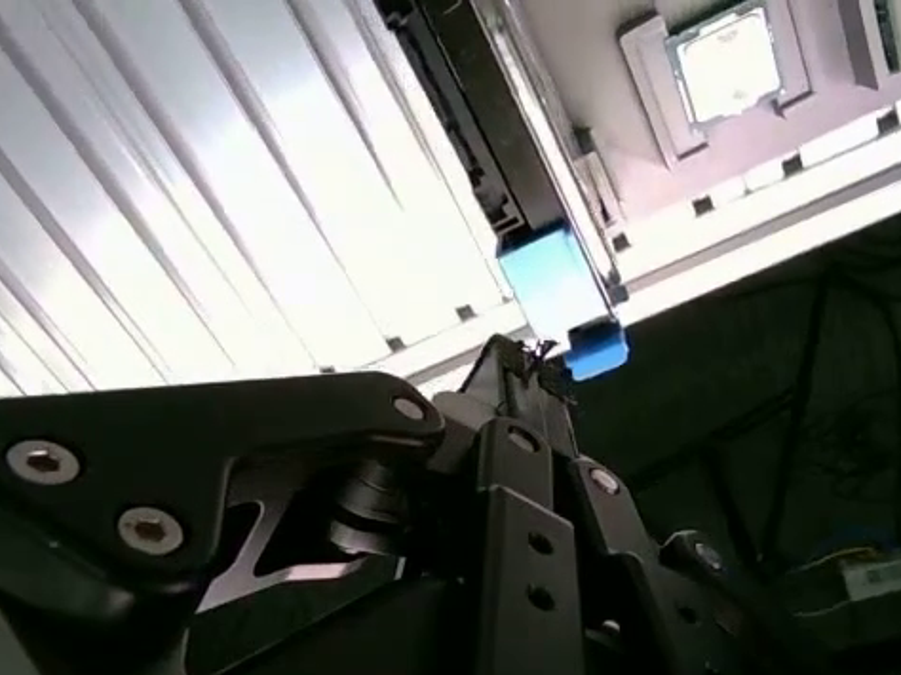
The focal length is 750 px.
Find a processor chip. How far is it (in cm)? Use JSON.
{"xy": [727, 71], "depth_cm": 28.6}
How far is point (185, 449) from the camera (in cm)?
8.4
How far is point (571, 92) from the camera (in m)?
0.30
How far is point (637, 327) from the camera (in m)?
1.24
